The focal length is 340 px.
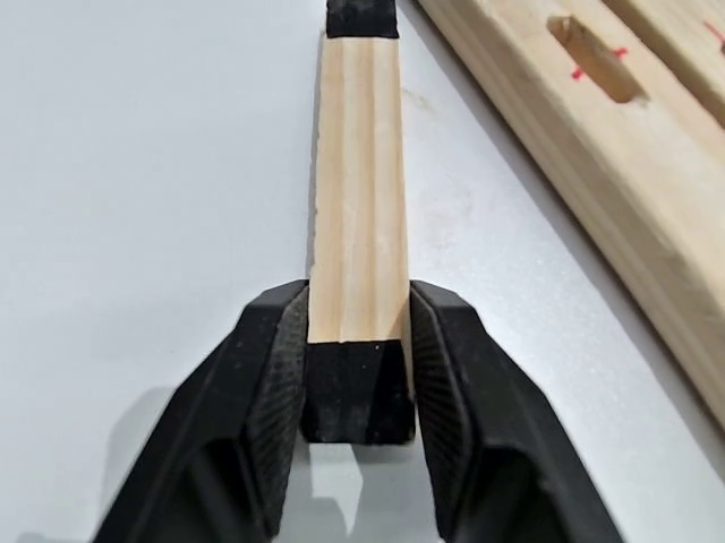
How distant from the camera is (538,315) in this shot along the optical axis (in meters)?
0.108

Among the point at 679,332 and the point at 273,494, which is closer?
the point at 273,494

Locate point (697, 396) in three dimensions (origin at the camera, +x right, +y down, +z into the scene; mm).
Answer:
(99, 34, 101)

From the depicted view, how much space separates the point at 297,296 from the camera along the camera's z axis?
83mm

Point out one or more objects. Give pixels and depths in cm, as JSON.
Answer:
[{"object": "slim wooden bar", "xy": [360, 170], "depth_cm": 10.8}]

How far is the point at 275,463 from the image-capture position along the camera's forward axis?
67 mm

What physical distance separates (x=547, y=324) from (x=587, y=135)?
0.058m

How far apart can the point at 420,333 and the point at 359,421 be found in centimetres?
2.6

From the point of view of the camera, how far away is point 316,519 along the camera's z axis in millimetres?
88

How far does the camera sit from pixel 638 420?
0.098 metres

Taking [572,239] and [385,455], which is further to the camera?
[572,239]

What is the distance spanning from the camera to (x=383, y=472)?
9.2 centimetres

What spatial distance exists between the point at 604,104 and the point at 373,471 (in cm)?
12.9

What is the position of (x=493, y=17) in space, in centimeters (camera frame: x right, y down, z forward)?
(4.6, -9.2, 11.9)

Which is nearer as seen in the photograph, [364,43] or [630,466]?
[630,466]

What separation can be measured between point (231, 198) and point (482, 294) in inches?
3.60

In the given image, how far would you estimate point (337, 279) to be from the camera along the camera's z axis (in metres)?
0.096

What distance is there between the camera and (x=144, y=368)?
10.2cm
